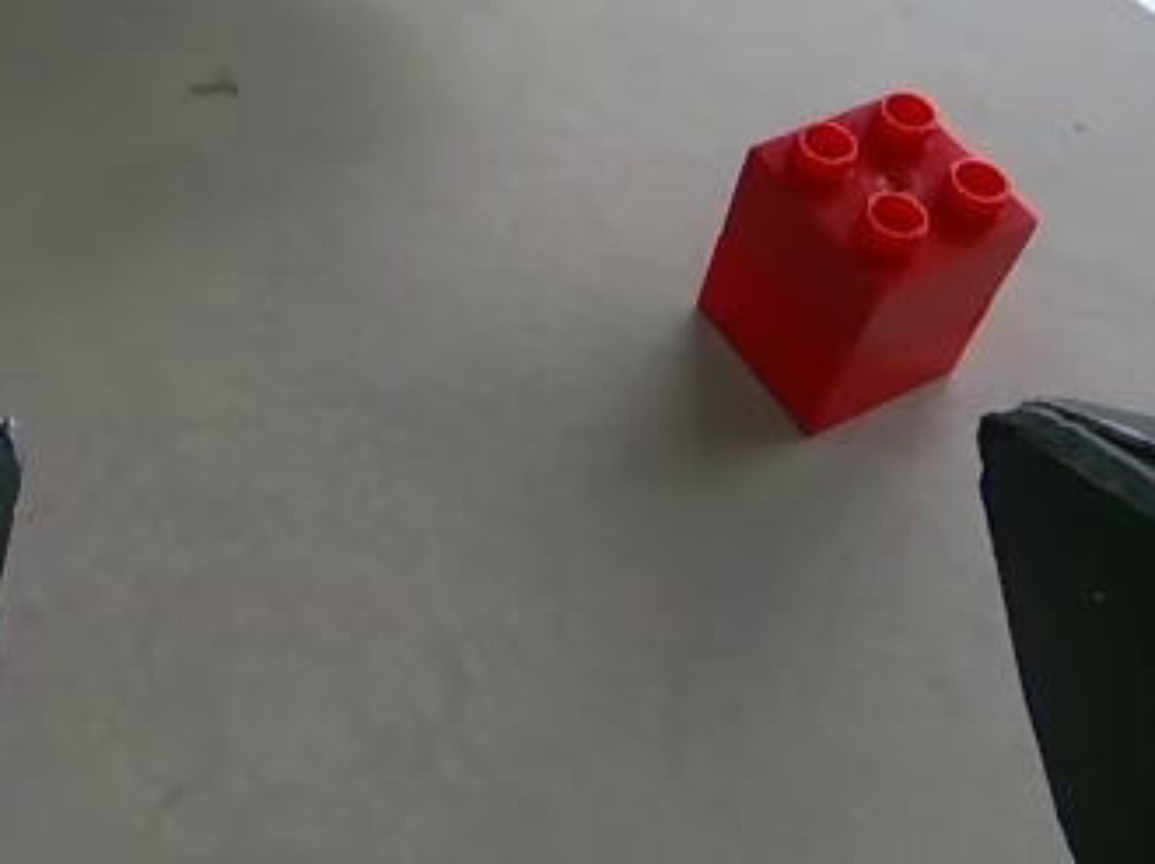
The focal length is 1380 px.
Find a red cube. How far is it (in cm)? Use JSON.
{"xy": [869, 243], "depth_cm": 19.1}
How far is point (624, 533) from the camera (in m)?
0.20
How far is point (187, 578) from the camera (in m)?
0.20
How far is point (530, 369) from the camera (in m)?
0.22
